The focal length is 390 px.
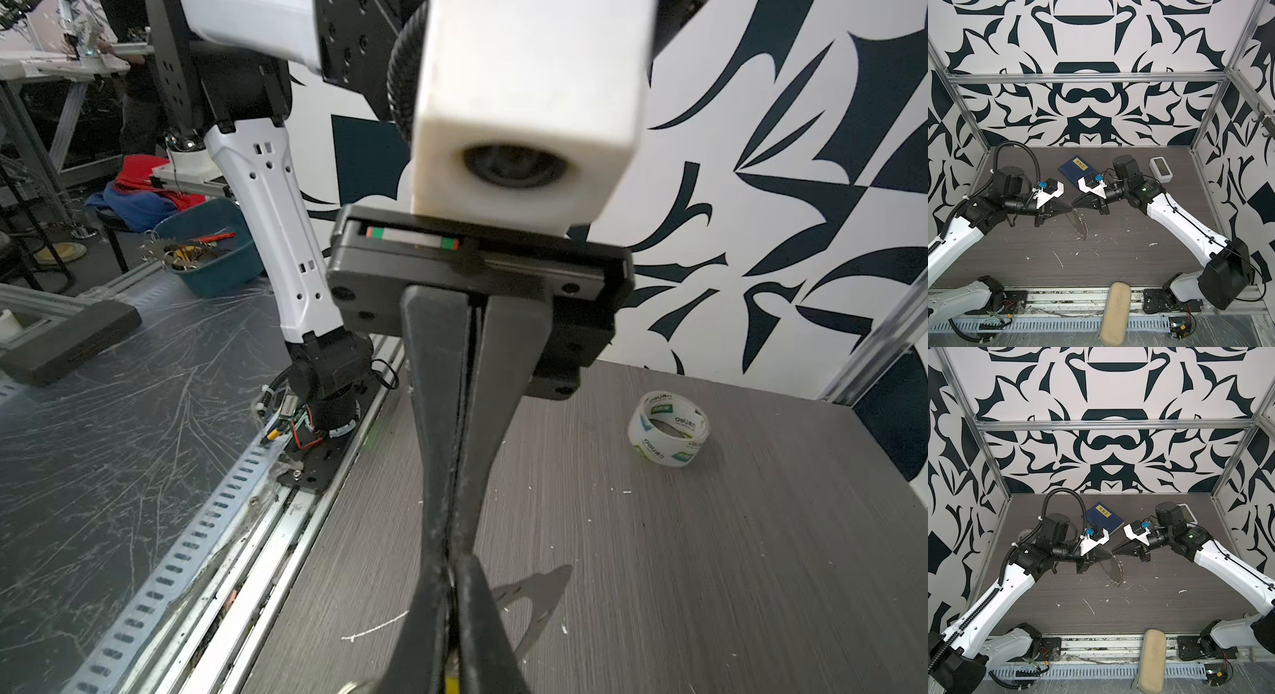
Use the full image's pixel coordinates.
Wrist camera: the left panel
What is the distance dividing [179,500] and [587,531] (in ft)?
1.473

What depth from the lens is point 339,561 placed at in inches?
15.28

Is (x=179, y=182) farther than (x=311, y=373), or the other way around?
(x=179, y=182)

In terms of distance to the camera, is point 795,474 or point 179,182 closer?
point 795,474

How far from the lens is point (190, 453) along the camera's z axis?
18.13 inches

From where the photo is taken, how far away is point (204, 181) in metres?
1.075

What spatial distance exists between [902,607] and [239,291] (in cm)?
99.3

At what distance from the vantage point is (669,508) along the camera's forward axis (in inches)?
18.43

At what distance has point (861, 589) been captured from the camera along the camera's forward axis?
0.417m

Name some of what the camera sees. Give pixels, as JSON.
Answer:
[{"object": "tape roll", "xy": [668, 436]}, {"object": "yellow tag", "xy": [450, 681]}]

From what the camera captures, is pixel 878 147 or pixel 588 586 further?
pixel 878 147

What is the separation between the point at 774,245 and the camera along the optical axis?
591 mm

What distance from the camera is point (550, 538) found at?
0.425 metres

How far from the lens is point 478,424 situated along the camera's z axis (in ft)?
0.361

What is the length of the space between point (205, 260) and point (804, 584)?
1016mm

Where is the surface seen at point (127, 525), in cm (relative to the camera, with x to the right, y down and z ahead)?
(-34.6, 17.3, 38.9)

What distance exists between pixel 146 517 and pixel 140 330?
34.8 centimetres

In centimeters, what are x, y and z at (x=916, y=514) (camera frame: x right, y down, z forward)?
(55.9, 19.5, 49.6)
